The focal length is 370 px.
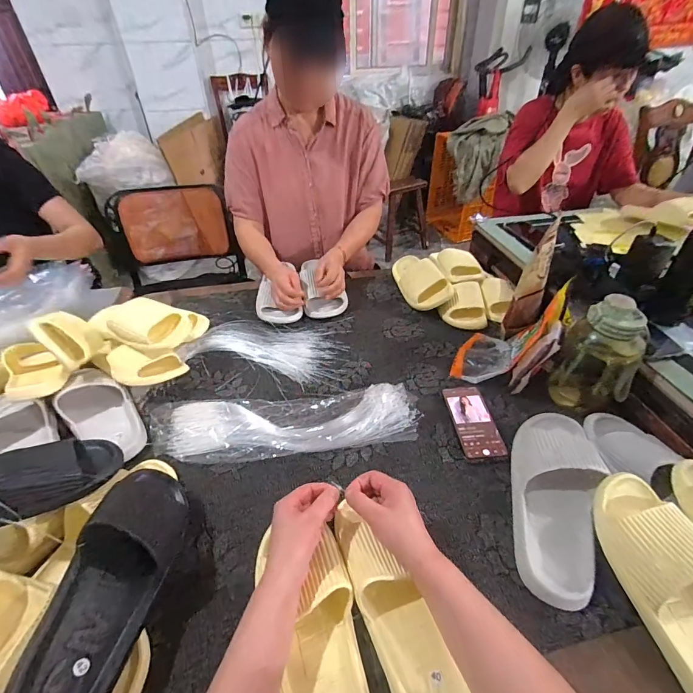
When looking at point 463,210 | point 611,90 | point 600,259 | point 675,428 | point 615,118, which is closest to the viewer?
point 675,428

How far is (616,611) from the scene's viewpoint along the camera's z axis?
17.34 inches

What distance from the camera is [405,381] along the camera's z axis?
76.3 cm

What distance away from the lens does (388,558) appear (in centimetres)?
44.7

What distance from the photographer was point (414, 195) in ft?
8.526

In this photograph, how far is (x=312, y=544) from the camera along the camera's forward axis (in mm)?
423

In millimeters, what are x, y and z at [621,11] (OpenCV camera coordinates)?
(712, -868, 966)

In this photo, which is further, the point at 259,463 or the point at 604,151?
the point at 604,151

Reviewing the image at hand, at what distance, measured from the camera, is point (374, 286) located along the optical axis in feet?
3.427

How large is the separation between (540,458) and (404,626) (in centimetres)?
29.5

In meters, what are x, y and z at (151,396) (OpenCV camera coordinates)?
(-0.378, 0.097, 0.724)

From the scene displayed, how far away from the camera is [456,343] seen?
0.852 metres

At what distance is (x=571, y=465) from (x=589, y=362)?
0.660ft

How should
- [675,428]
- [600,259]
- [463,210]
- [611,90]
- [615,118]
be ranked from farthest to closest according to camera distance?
[463,210] > [615,118] > [611,90] > [600,259] > [675,428]

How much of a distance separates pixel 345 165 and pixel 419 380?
649 millimetres

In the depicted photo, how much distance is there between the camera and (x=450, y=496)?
0.569 metres

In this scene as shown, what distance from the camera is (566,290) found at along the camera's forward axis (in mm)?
716

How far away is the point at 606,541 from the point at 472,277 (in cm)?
64.6

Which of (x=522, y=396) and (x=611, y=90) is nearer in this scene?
(x=522, y=396)

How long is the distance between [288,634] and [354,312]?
67.9 cm

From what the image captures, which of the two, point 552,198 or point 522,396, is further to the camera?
point 552,198

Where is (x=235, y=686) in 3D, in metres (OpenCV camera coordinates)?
(-0.100, 0.305, 0.335)

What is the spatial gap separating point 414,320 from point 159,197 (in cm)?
194.4
